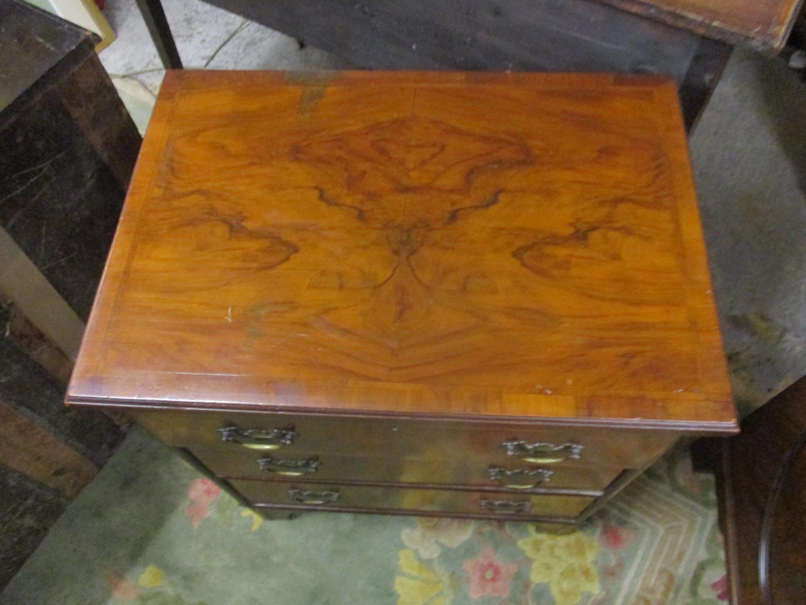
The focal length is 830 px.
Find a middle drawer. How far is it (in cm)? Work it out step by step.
Location: (405, 470)
Opposite edges: (193, 451), (615, 477)
Size in the image = √((615 − 193)² + (477 − 451)²) = 423 px
Real size ≈ 56.1 cm
Depth = focal length × real size ÷ size in the image = 830 × 56.1 ÷ 423 = 110.1 cm
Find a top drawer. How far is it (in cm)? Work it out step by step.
Location: (404, 438)
Opposite edges: (134, 418), (666, 446)
Size in the image = √((666 − 134)² + (446 − 418)²) = 533 px
Real size ≈ 62.0 cm
Depth = focal length × real size ÷ size in the image = 830 × 62.0 ÷ 533 = 96.5 cm
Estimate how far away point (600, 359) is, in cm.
89.0
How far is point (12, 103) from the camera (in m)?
1.06
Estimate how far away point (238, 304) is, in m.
0.94
